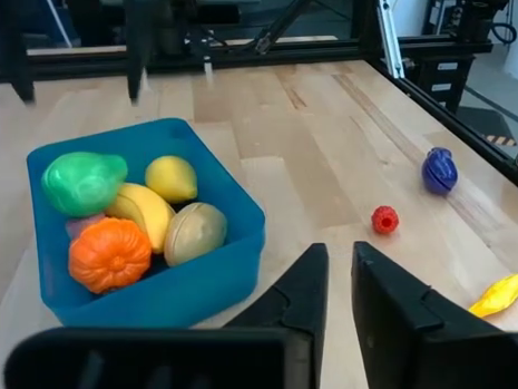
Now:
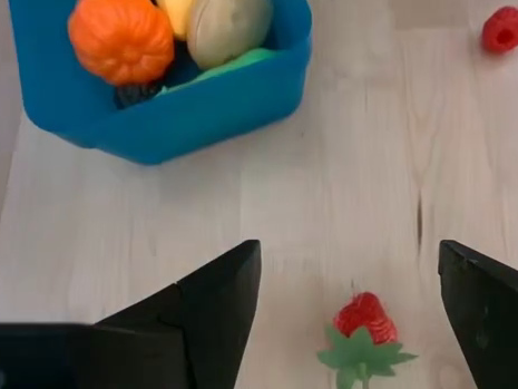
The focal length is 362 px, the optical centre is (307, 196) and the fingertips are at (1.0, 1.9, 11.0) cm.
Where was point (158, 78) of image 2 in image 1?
[136, 280]
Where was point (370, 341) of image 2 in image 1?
out of view
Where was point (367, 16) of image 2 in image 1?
[293, 224]
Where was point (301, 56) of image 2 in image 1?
[257, 243]
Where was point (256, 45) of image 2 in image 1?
[219, 245]
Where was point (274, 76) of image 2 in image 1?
[235, 259]
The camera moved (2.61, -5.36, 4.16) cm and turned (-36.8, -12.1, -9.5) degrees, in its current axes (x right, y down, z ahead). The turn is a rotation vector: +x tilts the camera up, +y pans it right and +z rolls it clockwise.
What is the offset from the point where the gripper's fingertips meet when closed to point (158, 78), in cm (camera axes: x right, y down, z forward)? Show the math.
Match in image 1: (136, 280)
Lens distortion: small
Without the rotation = (136, 280) rotated by (36.8, 12.1, 9.5) degrees = (223, 15)
Disparity in x = 223 − 158 = 65 px
Pixels from centre = 223 − 307 = -84 px
Depth = (focal length × move right − pixels from centre × move ahead) ÷ disparity = (362 × 2.61 − (-84) × 4.16) ÷ 65 = (944.82 − (-349.44)) ÷ 65 = 1294.26 ÷ 65 = 19.9 cm
Right of the camera = (x − centre x) × depth ÷ focal length = (158 − 307) × 19.9 ÷ 362 = -8.2 cm
Down from the camera = (y − centre y) × depth ÷ focal length = (78 − 196) × 19.9 ÷ 362 = -6.5 cm
Offset = (right, down, depth) − fingertips = (-8.2, -6.5, 19.9) − (1.0, 1.9, 11.0) = (-9.2, -8.4, 8.9) cm
Between the fingers? no
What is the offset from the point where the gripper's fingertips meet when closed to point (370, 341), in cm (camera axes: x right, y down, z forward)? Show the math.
Match in image 1: out of view, so can't triangulate
Depth ≈ 14.8 cm
Right of the camera = (x − centre x) × depth ÷ focal length = (370 − 307) × 14.8 ÷ 362 = 2.6 cm
Down from the camera = (y − centre y) × depth ÷ focal length = (341 − 196) × 14.8 ÷ 362 = 5.9 cm
Offset = (right, down, depth) − fingertips = (2.6, 5.9, 14.8) − (1.0, 1.9, 11.0) = (1.6, 4.0, 3.8) cm
Between the fingers? no
